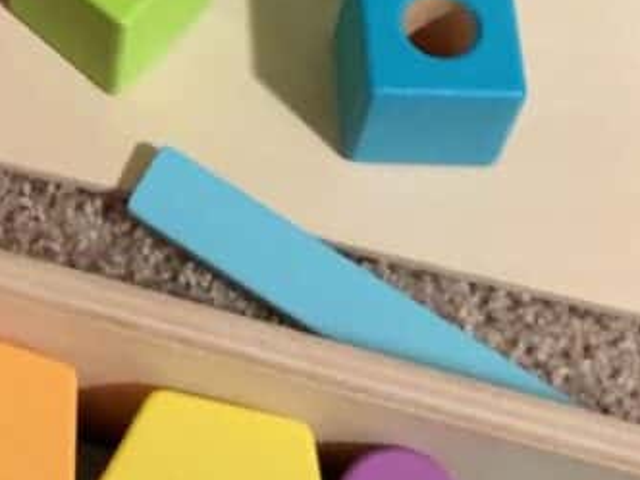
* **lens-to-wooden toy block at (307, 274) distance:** 592 mm
